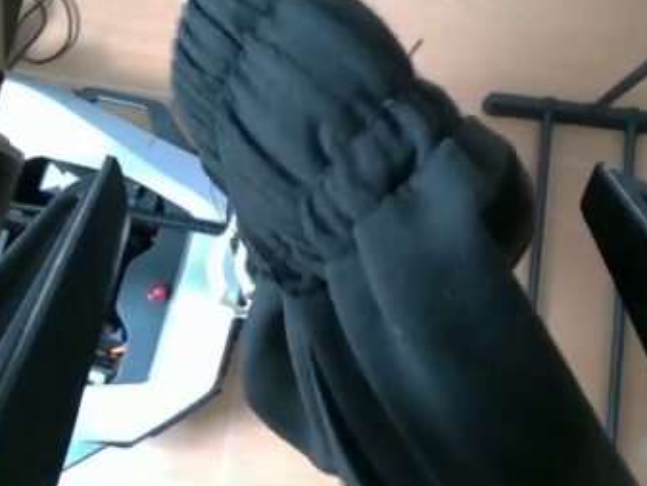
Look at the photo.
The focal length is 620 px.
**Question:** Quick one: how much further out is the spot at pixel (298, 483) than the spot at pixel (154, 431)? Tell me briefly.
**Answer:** The spot at pixel (298, 483) sits 8.6in further back.

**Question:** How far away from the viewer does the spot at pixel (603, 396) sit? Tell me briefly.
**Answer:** The camera is 46.1in from the spot at pixel (603, 396).

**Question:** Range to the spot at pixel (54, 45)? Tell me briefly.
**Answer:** Somewhere near 50.1in.

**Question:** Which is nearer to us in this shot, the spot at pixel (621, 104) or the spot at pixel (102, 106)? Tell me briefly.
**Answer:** The spot at pixel (102, 106) is closer.

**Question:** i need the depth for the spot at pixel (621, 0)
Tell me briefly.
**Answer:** 51.2in from the camera.

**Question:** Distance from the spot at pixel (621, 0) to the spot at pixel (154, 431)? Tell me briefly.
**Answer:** About 49.0in.

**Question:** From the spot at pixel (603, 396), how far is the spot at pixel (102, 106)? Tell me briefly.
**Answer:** Around 40.9in.

